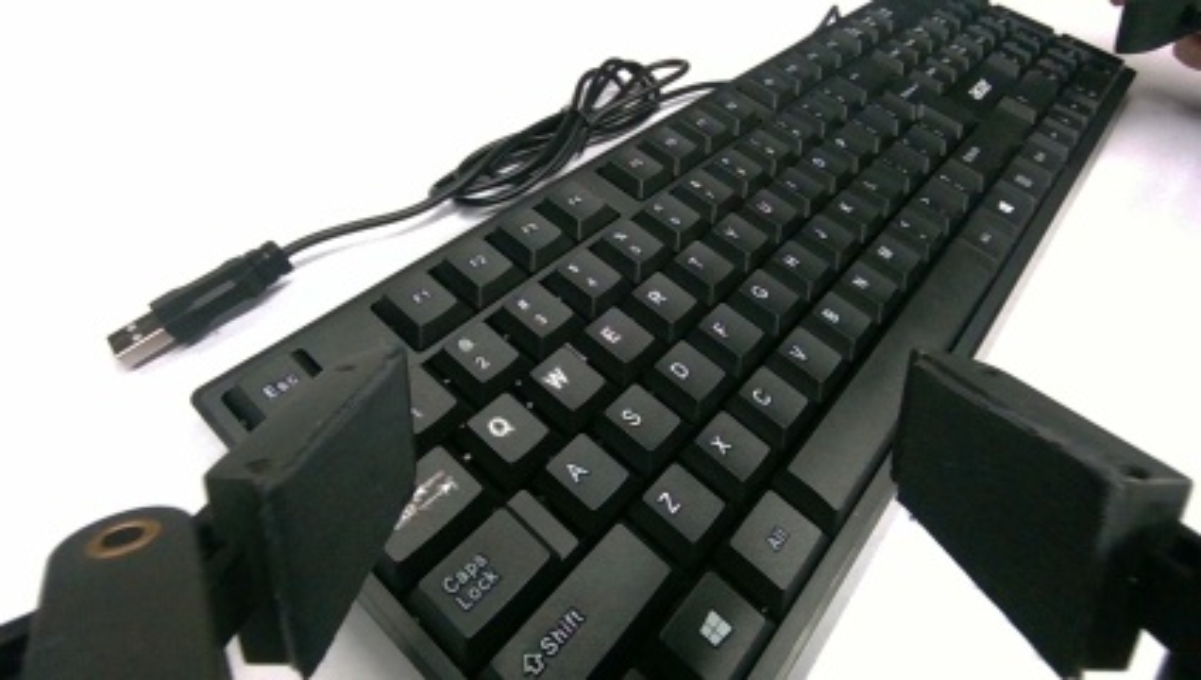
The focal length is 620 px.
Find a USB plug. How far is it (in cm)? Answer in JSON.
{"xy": [196, 304], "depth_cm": 15.6}
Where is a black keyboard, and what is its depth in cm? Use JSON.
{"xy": [661, 332], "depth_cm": 15.9}
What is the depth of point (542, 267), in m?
0.169
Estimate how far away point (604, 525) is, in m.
0.126
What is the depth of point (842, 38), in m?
0.278
